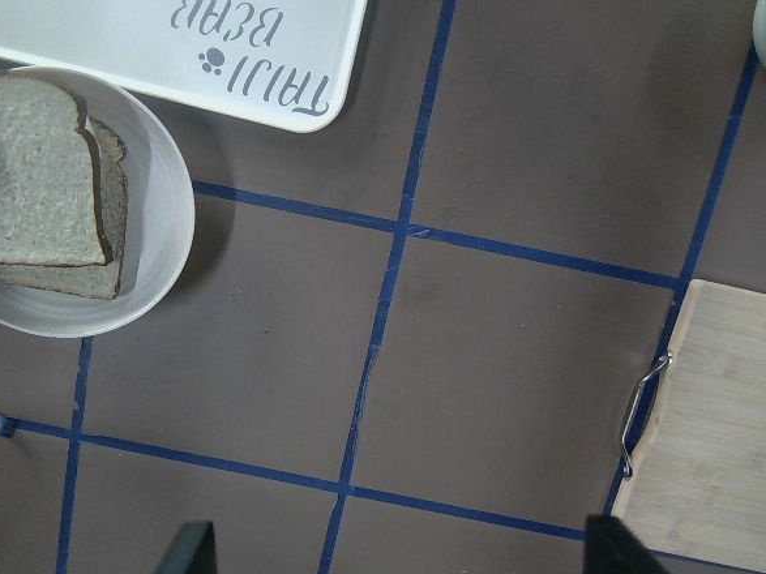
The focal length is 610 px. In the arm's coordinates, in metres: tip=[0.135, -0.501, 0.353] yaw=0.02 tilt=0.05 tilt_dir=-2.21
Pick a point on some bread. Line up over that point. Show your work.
Bread: pixel (22, 185)
Where the gripper would land: (378, 319)
Gap right in the picture ≈ -0.248 m
Gap up in the picture ≈ 0.113 m
Picture right, in the arm's axes = (cos(yaw), sin(yaw)) = (cos(0.02), sin(0.02)) = (1.000, 0.020)
Picture up, in the arm's axes = (-sin(yaw), cos(yaw)) = (-0.020, 1.000)
Move = gap right * picture right + gap up * picture up = -0.248 * (1.000, 0.020) + 0.113 * (-0.020, 1.000) = (-0.250, 0.108) m
New position = tip + move = (0.135, -0.501) + (-0.250, 0.108) = (-0.115, -0.393) m
Distance to move = sqrt((-0.250)^2 + 0.108^2) = 0.272 m
Lined up already (within 0.02 m)? 0.272 >= 0.02, so no
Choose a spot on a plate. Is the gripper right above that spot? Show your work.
Plate: pixel (161, 198)
Where the gripper would land: (378, 319)
Gap right in the picture ≈ -0.171 m
Gap up in the picture ≈ 0.103 m
Picture right, in the arm's axes = (cos(yaw), sin(yaw)) = (cos(0.02), sin(0.02)) = (1.000, 0.020)
Picture up, in the arm's axes = (-sin(yaw), cos(yaw)) = (-0.020, 1.000)
Move = gap right * picture right + gap up * picture up = -0.171 * (1.000, 0.020) + 0.103 * (-0.020, 1.000) = (-0.173, 0.100) m
New position = tip + move = (0.135, -0.501) + (-0.173, 0.100) = (-0.038, -0.401) m
Distance to move = sqrt((-0.173)^2 + 0.100^2) = 0.200 m
Lined up (within 0.02 m)? 0.200 >= 0.02, so no
